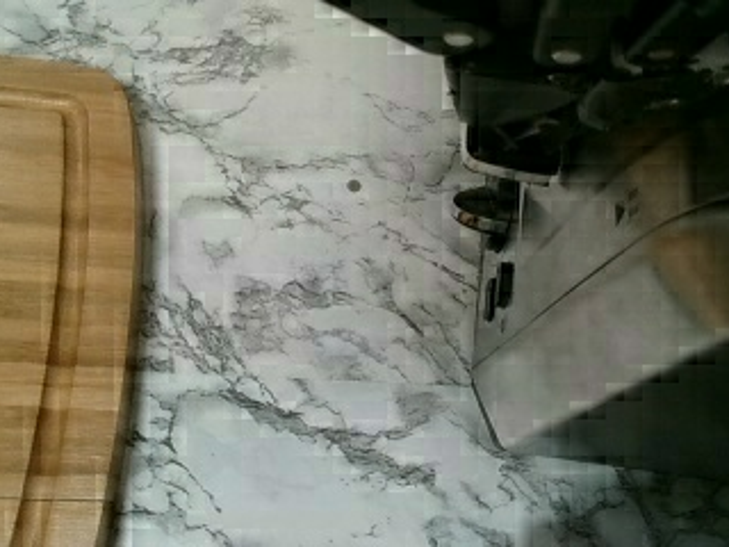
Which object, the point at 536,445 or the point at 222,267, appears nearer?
the point at 536,445

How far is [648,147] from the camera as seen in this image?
148mm

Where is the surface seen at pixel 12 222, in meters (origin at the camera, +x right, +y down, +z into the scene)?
(-0.127, -0.019, 0.264)

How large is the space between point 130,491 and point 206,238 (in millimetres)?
99

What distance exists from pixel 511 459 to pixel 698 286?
153mm

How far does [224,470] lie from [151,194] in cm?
11.5

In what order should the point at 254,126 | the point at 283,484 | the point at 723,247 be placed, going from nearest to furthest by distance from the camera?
the point at 723,247
the point at 283,484
the point at 254,126

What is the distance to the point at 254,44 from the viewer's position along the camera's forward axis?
0.326 m

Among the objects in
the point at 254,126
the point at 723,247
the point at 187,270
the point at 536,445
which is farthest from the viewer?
the point at 254,126

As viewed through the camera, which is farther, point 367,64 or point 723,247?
point 367,64

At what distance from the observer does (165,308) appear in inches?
10.93

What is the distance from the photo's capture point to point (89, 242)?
265 mm

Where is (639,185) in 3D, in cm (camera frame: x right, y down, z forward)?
(5.9, -1.9, 14.8)

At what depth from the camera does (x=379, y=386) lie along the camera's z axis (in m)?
0.276

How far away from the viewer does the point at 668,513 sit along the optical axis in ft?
0.887

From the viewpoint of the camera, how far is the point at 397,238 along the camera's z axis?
29.9 cm

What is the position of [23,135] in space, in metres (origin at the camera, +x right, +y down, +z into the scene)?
(-0.129, -0.052, 0.276)

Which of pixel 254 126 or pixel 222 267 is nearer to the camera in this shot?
pixel 222 267

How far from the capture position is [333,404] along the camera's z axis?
0.893ft

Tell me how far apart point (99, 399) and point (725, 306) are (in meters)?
0.199

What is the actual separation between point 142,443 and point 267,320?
63 mm

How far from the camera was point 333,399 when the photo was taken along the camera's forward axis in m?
0.273
